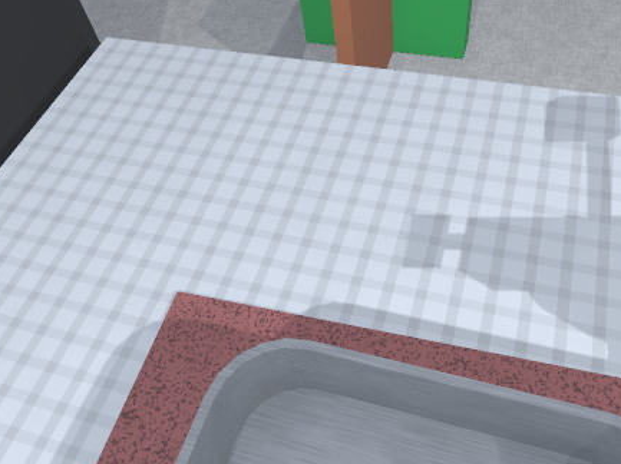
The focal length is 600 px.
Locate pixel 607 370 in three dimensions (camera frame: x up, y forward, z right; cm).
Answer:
(-9.5, 40.6, 20.4)

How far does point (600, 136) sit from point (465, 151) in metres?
0.120

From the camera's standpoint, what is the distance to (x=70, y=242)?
53.4 centimetres

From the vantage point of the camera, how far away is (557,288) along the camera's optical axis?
447mm

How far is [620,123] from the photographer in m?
0.535

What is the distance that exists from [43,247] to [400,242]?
31.2 centimetres

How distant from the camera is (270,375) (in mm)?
396

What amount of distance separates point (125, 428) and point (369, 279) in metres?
0.207

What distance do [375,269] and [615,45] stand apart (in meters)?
1.721

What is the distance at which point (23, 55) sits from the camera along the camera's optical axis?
66.0 centimetres

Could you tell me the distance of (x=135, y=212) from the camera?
545 mm

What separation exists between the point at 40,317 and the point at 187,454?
8.67 inches

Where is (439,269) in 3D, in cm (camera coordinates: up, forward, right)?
(-3.0, 47.0, 10.2)

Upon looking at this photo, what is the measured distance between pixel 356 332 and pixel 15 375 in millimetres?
261

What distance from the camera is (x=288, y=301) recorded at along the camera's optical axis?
470mm

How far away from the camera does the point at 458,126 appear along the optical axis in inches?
21.98

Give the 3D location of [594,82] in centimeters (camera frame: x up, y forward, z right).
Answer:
(44.1, 173.3, 83.6)

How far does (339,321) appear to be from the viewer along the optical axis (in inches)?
17.90
